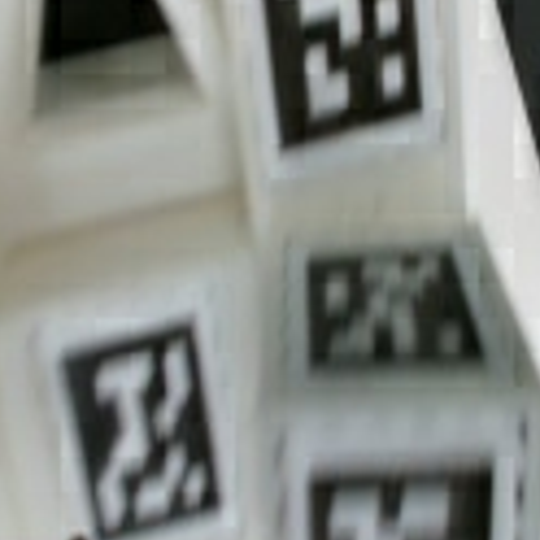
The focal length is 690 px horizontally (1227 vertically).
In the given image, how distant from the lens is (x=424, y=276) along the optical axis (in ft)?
0.284

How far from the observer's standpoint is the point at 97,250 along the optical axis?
0.341ft

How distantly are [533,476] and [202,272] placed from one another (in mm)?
48

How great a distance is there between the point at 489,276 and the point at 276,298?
2.7 cm

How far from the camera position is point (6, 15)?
0.329 ft

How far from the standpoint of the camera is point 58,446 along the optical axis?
106mm

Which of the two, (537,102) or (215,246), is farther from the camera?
(537,102)

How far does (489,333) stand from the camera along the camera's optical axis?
7.7 cm

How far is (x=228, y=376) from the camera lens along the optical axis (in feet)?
0.337

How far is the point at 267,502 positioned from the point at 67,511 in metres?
0.047

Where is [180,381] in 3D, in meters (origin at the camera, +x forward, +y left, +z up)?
(0.103, 0.013, -0.009)

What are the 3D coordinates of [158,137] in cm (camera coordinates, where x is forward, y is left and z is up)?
(10.3, 1.6, 1.1)

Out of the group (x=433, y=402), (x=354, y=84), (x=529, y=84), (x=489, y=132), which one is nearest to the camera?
(x=433, y=402)

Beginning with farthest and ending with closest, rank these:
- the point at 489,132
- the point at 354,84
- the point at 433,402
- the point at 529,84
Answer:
the point at 529,84 → the point at 489,132 → the point at 354,84 → the point at 433,402

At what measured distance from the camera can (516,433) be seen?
70mm

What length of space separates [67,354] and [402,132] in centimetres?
5.1

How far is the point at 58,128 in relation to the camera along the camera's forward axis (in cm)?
10.5

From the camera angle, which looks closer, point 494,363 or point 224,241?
point 494,363

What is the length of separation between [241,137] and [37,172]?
32 mm

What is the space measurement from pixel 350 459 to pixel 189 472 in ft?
0.135

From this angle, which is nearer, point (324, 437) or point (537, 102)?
point (324, 437)

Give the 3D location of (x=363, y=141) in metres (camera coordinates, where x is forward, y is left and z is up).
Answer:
(0.093, -0.013, 0.010)

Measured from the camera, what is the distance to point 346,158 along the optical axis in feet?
0.308
